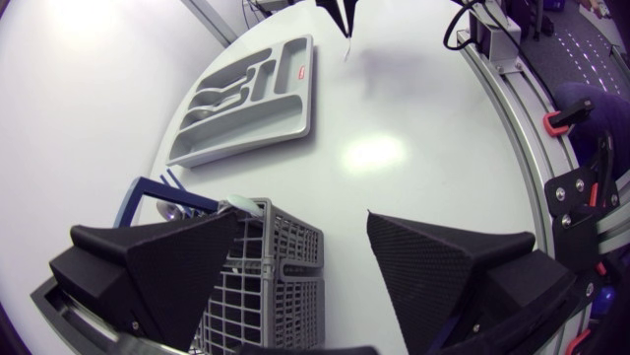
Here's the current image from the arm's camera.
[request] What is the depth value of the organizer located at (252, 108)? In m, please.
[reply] 0.399 m
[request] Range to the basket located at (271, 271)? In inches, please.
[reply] 5.9 in
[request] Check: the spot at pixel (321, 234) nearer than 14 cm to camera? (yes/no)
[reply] no
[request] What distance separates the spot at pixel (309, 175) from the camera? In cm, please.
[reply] 32.0 cm
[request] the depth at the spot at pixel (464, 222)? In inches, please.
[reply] 7.7 in
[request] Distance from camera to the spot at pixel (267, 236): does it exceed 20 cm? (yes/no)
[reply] no
